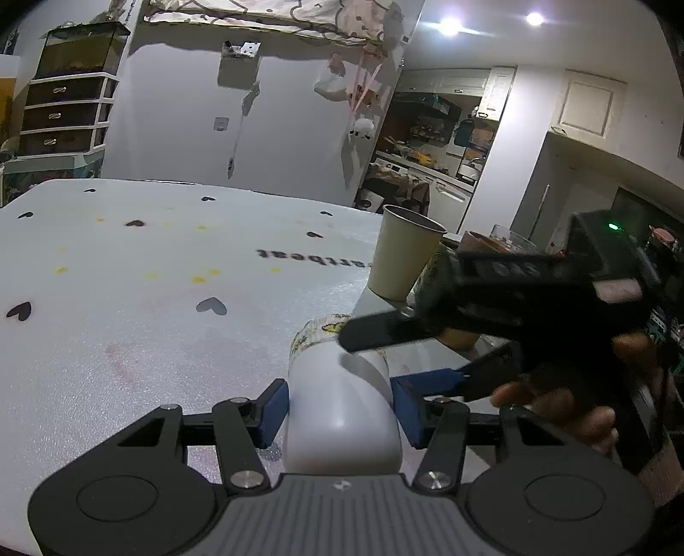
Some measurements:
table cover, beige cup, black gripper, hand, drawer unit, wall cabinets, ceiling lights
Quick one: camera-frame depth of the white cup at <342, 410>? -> 11.8 centimeters
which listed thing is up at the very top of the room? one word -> Lights
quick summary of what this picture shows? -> A black gripper with blue pads holds a white rounded object over a printed table, with a second black device held by a hand on the right and a kitchen behind.
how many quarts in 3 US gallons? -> There are 12 quarts in 3 US gallons.
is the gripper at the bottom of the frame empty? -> No, it has a white rounded object between its pads.
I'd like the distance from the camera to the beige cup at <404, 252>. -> 35.2 centimeters
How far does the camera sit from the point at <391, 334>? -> 13.6 centimeters
